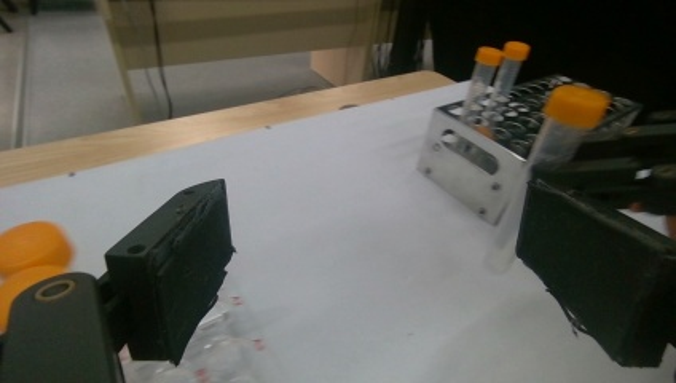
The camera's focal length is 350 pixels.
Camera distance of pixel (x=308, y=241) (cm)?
28.4 centimetres.
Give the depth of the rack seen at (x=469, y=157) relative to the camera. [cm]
32.0 centimetres.
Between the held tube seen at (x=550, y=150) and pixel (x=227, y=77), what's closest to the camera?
The held tube seen at (x=550, y=150).
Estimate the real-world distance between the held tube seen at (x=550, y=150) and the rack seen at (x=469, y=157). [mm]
161 millimetres.
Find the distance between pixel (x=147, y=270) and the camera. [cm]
6.2 centimetres.
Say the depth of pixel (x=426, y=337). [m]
0.230 metres.
